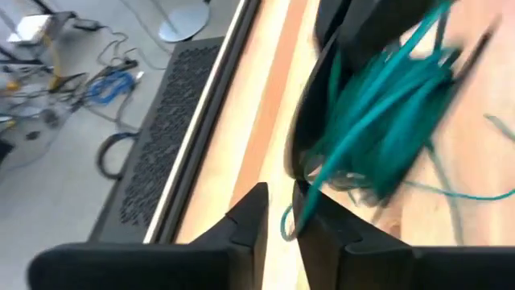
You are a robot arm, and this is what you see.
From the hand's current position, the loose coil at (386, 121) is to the right.
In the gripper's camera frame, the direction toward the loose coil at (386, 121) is up.
